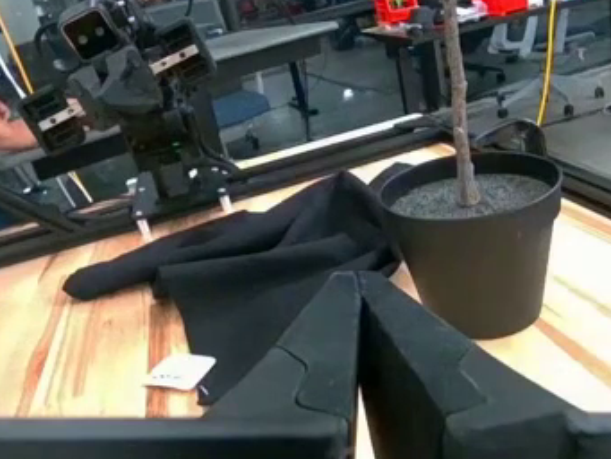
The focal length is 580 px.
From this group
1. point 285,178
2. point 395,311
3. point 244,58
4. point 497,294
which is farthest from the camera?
point 244,58

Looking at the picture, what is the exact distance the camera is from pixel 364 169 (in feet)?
2.57

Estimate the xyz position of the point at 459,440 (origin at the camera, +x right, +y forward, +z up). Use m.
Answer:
(0.014, 0.055, -0.020)

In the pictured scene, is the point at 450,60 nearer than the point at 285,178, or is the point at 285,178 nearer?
the point at 450,60

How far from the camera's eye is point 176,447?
3.6 cm

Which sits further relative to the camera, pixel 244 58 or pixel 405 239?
pixel 244 58

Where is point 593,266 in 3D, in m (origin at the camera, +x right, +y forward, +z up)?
(0.221, 0.445, -0.028)

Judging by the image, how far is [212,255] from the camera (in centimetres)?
56.1

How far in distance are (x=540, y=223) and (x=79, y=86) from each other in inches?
16.11

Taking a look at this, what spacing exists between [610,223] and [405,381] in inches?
19.49

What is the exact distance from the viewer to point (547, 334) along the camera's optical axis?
15.22 inches

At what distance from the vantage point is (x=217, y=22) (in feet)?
5.92

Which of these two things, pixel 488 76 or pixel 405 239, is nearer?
pixel 405 239

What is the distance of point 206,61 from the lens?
0.56m

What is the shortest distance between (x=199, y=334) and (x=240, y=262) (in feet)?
0.23

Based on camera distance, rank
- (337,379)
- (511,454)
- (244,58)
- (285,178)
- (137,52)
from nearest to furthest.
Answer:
1. (511,454)
2. (337,379)
3. (137,52)
4. (285,178)
5. (244,58)

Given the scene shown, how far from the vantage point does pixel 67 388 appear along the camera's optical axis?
0.45 metres

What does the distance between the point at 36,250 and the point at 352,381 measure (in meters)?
0.75

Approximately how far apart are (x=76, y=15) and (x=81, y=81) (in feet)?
0.23

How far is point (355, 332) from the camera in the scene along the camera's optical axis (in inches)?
3.18

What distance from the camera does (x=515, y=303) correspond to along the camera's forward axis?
14.99 inches

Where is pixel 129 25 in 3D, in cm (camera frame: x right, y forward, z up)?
(-17.9, 58.0, 20.8)

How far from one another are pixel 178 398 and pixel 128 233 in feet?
1.23
